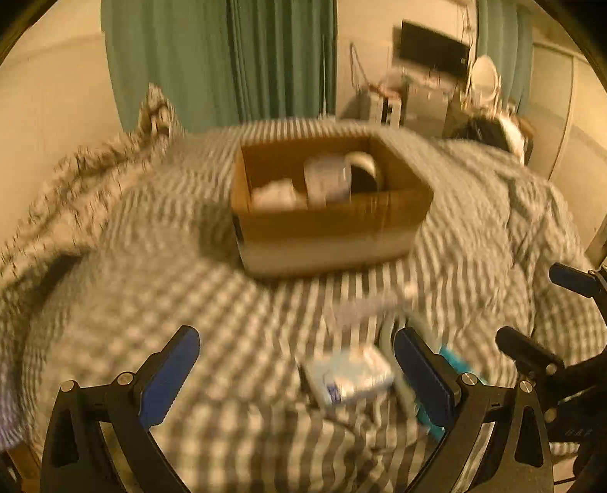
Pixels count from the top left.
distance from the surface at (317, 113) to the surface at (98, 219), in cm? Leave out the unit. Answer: 217.0
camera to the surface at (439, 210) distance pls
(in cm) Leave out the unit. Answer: 36.3
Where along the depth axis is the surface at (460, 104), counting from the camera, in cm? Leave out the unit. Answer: 153.9
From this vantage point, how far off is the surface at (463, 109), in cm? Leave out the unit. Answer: 152.7
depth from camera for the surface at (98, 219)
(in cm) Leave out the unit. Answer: 33.2
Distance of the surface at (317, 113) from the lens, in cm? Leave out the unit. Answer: 204.3
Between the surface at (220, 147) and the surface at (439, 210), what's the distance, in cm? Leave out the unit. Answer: 52.0
